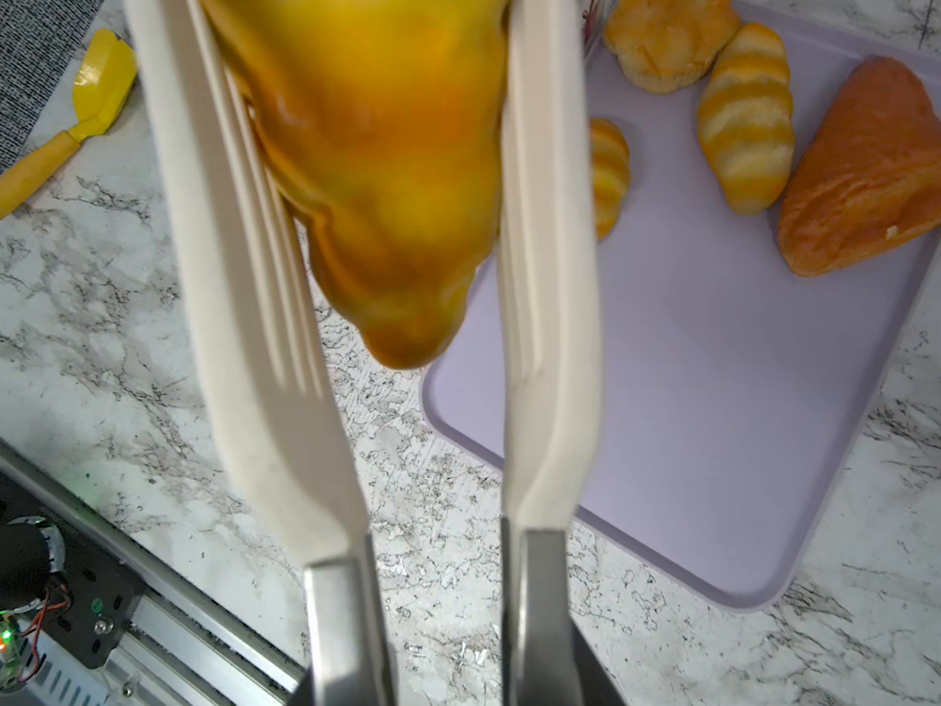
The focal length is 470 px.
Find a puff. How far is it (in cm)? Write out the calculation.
Pixel: (668, 25)
Edge pixels: (605, 27), (739, 27)
Size in pixels = 739 − 605 = 134 px
Real size ≈ 9.1 cm
Depth = focal length × real size / size in pixels = 470 × 9.1 / 134 = 31.9 cm
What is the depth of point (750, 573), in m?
0.30
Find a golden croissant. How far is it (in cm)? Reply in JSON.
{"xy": [384, 144], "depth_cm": 7.4}
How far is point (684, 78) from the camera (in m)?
0.35
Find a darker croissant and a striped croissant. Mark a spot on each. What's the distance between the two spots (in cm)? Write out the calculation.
Darker croissant: at (871, 172), depth ≈ 29.0 cm
Striped croissant: at (749, 113), depth ≈ 31.6 cm
Offset across the image ≈ 7.6 cm
Depth offset = 31.6 − 29.0 = 2.6 cm
Total distance = √(offset across the image² + depth offset²) = √(7.6² + 2.6²) = 8.0 cm
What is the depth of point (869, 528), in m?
0.30
